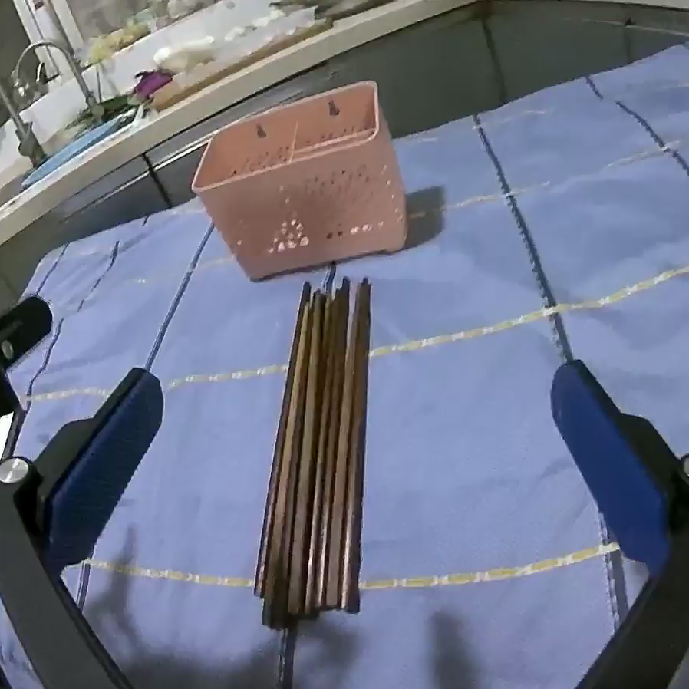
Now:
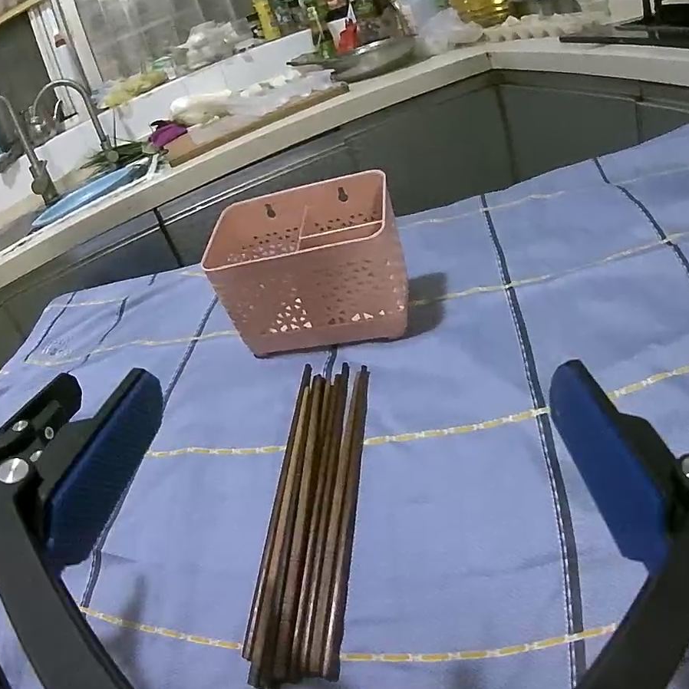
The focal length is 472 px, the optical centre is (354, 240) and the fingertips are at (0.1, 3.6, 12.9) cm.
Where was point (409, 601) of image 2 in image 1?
[428, 518]
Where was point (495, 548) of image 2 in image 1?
[515, 454]
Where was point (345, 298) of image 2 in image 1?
[342, 210]
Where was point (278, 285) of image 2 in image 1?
[272, 201]
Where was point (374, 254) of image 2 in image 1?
[369, 160]
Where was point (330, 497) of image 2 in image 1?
[337, 417]
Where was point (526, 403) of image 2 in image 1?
[536, 303]
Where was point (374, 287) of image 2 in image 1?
[370, 195]
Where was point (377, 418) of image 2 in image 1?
[382, 329]
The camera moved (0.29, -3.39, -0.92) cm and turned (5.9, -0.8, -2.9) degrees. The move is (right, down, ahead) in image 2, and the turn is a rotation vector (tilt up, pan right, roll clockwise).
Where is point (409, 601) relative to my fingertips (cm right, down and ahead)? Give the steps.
Match in image 1: (428, 518)
Lens distortion: too large to triangulate
Depth ~ 20.5 cm
Right of the camera ~ 3.1 cm
Down from the camera ~ 20.1 cm
From the fingertips = (right, down, depth) - fingertips = (3.1, 20.1, 20.5) - (0.1, 3.6, 12.9) = (3.0, 16.5, 7.6) cm
Would the fingertips close on that exact spot? no
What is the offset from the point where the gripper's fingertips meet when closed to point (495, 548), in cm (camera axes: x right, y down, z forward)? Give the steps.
Match in image 1: (515, 454)
Lens distortion: too large to triangulate
Depth ~ 21.7 cm
Right of the camera ~ 8.0 cm
Down from the camera ~ 17.5 cm
From the fingertips = (right, down, depth) - fingertips = (8.0, 17.5, 21.7) - (0.1, 3.6, 12.9) = (7.9, 13.9, 8.8) cm
Would the fingertips close on that exact spot? no
